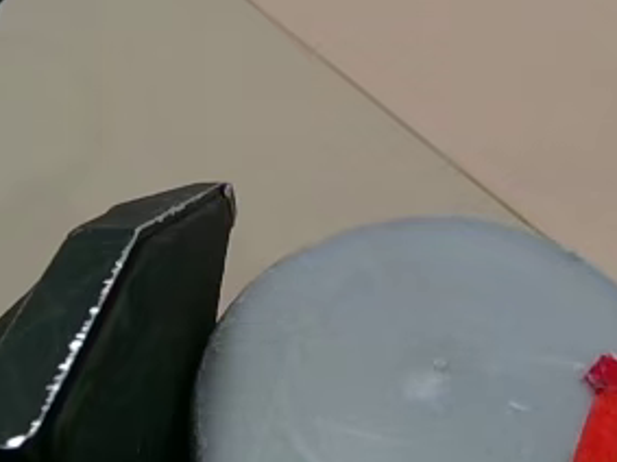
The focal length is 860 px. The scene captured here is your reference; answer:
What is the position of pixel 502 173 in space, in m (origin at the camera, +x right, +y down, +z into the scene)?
(0.097, -0.029, 0.421)

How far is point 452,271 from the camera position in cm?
8.5

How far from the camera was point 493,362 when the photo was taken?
0.249 feet

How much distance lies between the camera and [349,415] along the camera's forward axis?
7.4 centimetres

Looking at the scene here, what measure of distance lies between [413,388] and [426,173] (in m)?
0.345

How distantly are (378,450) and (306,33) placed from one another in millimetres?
464

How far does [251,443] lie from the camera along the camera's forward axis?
0.242ft

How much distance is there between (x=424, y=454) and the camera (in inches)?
2.77

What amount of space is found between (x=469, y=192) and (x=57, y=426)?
0.358 m

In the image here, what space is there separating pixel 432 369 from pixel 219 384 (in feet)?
0.061

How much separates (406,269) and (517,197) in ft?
1.094

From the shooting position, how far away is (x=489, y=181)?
1.356 feet

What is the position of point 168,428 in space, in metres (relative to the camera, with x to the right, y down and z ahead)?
(-0.012, 0.018, 0.083)

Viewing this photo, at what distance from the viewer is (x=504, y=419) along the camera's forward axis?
7.2 cm

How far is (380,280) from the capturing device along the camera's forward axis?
85 mm

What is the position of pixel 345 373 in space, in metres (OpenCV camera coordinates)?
(0.003, 0.012, 0.077)

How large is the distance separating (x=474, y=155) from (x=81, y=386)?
0.381m

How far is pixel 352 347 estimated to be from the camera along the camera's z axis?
7.9 cm
